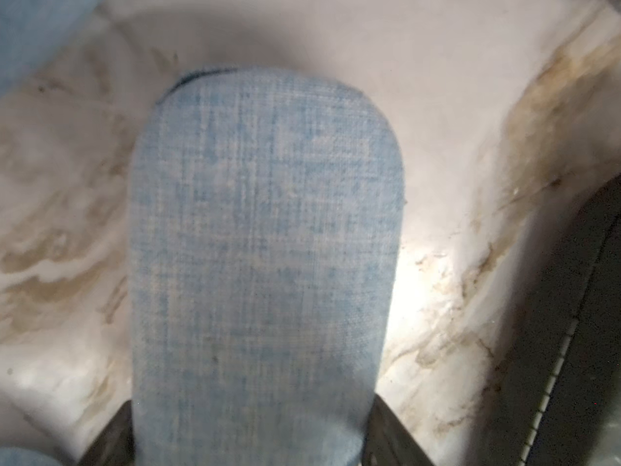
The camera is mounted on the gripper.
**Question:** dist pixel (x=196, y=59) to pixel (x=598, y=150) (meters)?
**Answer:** 0.118 meters

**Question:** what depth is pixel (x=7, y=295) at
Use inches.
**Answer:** Approximately 3.2 inches.

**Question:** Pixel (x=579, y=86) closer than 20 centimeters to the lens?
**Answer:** yes

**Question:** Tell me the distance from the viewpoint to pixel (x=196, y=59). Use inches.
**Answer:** I'd estimate 3.0 inches.

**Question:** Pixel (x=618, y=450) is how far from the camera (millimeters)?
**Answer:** I'd estimate 100 millimeters.

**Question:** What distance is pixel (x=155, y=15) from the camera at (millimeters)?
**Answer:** It's about 71 millimeters away.

